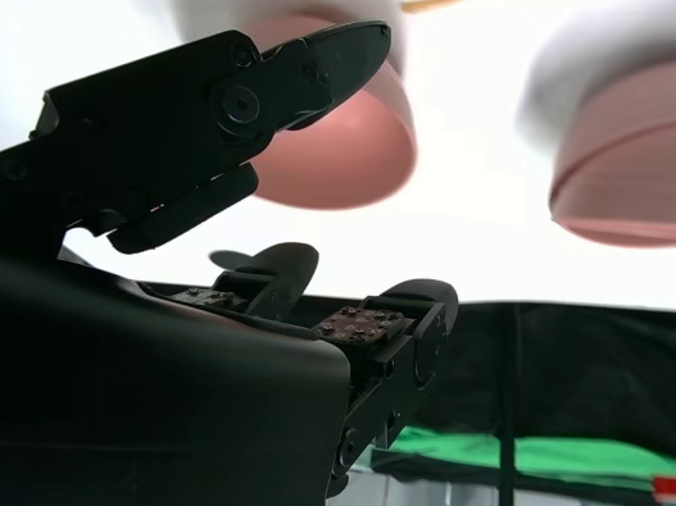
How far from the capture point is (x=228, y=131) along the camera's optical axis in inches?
3.40

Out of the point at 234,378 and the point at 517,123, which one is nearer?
the point at 234,378

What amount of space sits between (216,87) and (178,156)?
13 mm

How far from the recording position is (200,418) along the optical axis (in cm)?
6.5

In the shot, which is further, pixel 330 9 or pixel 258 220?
pixel 258 220

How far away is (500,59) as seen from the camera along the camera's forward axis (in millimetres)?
250

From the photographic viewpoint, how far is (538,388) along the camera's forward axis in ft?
2.811

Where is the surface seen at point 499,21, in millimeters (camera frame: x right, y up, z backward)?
(76, 109, -230)

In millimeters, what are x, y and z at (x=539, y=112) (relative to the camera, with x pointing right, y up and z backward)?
(115, 81, -280)

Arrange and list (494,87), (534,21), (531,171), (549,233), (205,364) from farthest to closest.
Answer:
(549,233)
(531,171)
(494,87)
(534,21)
(205,364)

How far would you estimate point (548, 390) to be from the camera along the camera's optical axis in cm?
85.1

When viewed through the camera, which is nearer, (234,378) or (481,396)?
(234,378)

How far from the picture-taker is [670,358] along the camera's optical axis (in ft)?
2.609

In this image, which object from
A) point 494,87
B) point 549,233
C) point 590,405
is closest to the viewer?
point 494,87

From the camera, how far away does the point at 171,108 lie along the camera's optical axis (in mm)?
79

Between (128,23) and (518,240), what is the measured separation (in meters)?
0.321

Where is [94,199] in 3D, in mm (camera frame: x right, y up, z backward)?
(-34, 8, -72)

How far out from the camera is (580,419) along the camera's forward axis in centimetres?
82.8

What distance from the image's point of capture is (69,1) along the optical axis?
0.256 metres

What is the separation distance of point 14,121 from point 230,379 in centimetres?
37.2

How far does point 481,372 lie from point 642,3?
75.4 centimetres

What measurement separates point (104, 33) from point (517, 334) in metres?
0.799

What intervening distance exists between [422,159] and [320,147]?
0.082 metres
